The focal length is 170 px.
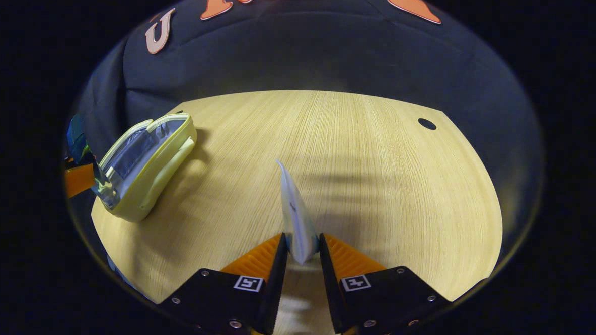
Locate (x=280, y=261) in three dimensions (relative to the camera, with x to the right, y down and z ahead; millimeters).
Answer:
(-13, 77, 98)

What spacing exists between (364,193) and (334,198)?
1.70 inches

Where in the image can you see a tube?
(293, 215)

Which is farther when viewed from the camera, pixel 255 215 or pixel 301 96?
pixel 301 96

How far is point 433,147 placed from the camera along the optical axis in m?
0.255

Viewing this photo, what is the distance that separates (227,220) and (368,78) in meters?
0.507

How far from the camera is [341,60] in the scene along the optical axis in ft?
1.110

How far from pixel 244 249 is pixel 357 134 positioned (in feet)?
0.955

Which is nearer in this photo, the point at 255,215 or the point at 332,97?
the point at 255,215

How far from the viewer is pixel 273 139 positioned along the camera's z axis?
12.05 inches

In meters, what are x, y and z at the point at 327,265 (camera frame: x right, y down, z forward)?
(0.021, 0.077, 0.092)

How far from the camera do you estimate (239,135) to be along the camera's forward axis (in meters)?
0.328

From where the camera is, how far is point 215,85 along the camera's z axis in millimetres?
485

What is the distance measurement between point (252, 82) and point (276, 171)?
0.409 meters

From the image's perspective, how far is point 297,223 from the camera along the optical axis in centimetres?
11.7

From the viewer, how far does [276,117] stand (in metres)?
0.363

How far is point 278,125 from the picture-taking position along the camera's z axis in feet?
1.111

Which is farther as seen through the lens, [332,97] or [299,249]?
[332,97]
